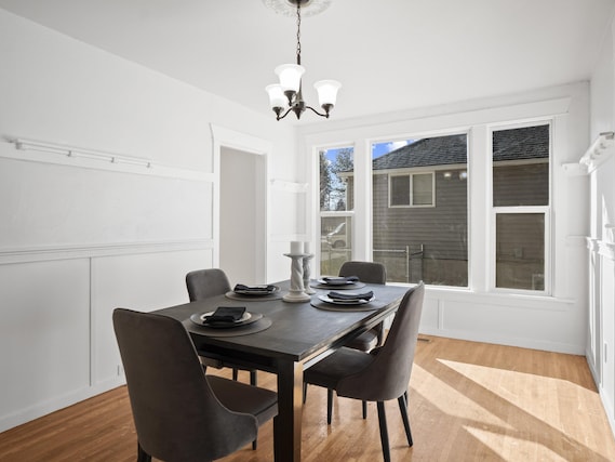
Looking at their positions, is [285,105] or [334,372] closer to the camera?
[334,372]

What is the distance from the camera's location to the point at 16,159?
247cm

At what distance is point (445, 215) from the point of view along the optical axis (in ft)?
15.3

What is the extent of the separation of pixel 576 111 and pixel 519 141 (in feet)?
1.78

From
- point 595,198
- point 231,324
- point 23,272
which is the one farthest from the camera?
point 595,198

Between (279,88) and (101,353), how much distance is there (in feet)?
7.50

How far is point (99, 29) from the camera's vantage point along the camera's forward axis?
2686 millimetres

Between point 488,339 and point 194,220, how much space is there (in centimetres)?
321

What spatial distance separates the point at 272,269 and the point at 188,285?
7.24ft

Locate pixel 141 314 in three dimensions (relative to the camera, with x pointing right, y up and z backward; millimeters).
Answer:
(-583, -291, -1418)

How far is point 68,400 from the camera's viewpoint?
275 cm

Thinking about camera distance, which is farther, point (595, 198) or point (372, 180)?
point (372, 180)

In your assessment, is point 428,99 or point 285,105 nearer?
point 285,105

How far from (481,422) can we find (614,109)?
2014mm

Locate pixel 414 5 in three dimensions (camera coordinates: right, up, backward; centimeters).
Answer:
(63, 133, -247)

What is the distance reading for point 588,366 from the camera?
142 inches

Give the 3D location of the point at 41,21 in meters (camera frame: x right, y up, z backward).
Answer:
(-1.69, 1.33, -2.56)

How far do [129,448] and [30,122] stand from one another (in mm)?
2069

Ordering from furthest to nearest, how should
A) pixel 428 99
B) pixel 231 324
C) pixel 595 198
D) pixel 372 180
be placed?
pixel 372 180, pixel 428 99, pixel 595 198, pixel 231 324

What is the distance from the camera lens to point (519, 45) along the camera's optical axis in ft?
10.1

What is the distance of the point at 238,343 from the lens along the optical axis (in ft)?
5.29

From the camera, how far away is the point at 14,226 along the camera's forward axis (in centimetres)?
246

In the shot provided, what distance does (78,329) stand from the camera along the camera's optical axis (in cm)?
283
